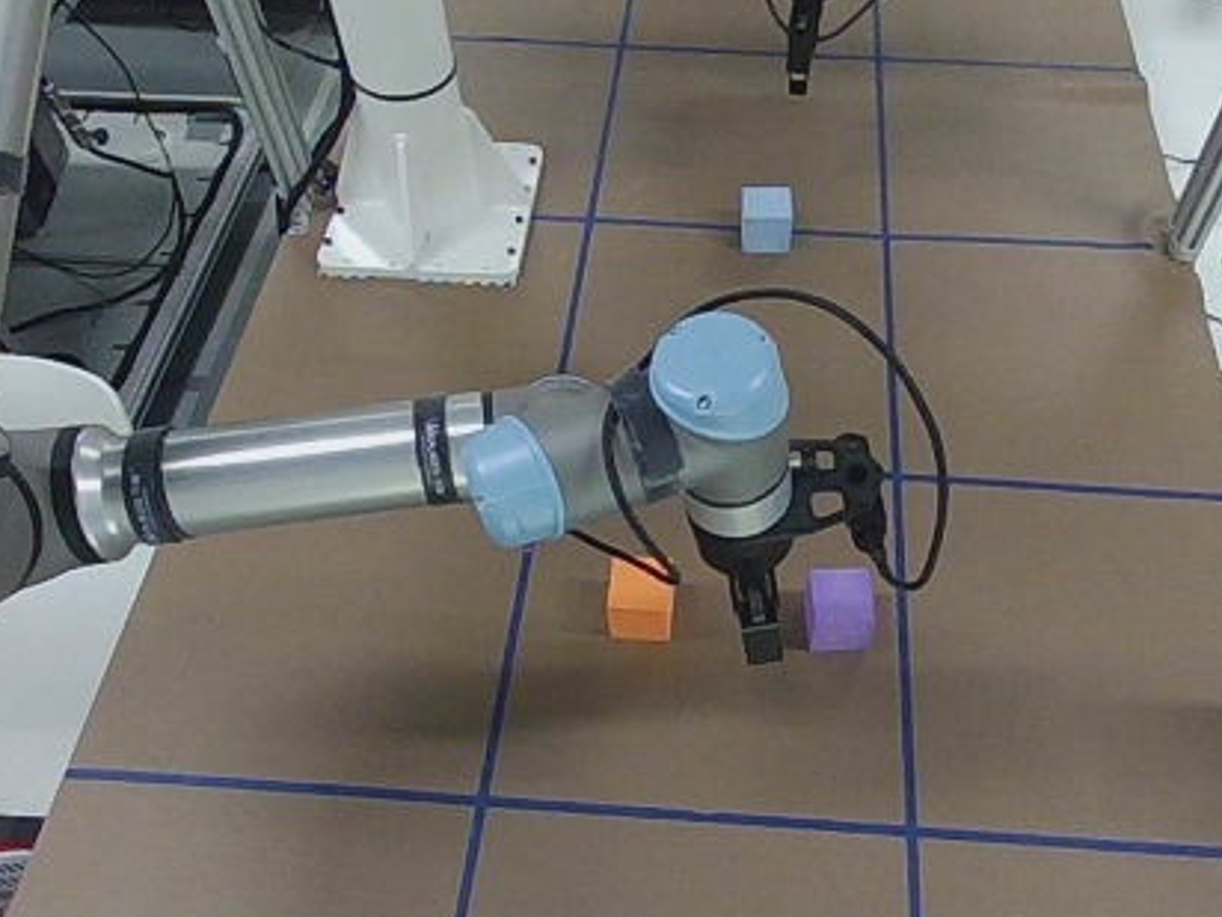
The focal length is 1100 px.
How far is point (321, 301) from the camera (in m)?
1.391
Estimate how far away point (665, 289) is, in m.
1.402
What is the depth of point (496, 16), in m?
1.760
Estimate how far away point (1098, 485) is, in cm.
122.8
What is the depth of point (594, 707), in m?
1.071
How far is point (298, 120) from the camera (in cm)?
137.4
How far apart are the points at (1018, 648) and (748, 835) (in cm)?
33.9
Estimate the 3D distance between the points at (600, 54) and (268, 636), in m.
1.050
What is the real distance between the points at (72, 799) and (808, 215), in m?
1.089
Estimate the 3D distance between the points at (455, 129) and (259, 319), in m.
0.340
